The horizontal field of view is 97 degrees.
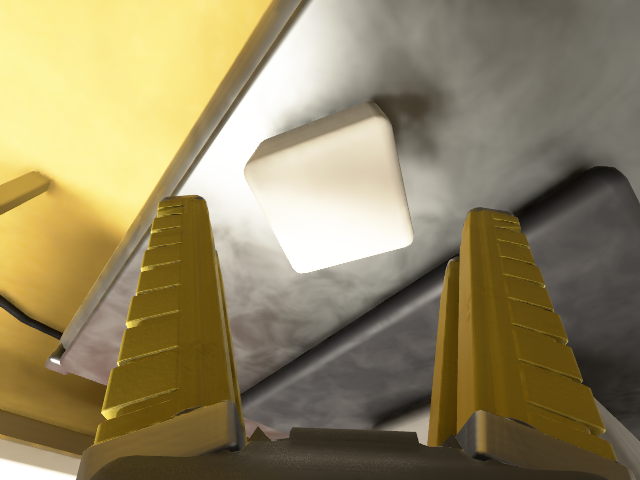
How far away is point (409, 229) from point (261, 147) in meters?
0.111

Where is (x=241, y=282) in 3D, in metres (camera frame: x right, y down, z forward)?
(-0.082, 0.044, 0.293)

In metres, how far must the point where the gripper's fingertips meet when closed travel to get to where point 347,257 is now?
0.052

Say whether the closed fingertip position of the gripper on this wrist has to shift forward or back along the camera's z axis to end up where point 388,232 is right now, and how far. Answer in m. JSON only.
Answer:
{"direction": "forward", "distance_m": 0.036}

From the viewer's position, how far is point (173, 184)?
0.826 feet

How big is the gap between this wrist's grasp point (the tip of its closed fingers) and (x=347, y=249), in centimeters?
4.7

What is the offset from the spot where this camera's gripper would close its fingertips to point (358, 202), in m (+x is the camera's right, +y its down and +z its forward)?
(0.016, -0.021, 0.024)

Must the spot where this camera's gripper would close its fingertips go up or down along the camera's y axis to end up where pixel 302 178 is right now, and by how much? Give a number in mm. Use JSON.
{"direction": "up", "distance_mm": 34}

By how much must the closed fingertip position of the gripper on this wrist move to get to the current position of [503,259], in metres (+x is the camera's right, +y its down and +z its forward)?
(0.057, 0.008, -0.048)

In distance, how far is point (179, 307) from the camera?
0.075 metres

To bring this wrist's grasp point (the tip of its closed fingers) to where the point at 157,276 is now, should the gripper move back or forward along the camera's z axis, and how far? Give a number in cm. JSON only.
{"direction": "back", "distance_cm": 6.2}

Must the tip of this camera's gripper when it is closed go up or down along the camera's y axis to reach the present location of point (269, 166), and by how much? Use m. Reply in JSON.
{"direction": "up", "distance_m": 0.040}

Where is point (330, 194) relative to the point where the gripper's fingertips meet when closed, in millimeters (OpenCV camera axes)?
(-1, -26, 22)

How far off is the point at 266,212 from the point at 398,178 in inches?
3.25

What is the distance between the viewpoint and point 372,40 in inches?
6.85

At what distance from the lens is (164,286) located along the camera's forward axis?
0.268 ft

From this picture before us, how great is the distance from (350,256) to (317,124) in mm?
90

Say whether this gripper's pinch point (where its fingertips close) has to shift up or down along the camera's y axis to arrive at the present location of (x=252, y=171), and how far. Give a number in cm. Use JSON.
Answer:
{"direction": "up", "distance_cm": 3.8}

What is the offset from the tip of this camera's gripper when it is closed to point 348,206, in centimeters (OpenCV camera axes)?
(1.0, -1.9, 2.6)

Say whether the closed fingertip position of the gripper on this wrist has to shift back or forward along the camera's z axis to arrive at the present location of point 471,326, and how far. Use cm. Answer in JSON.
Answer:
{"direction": "back", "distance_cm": 7.0}
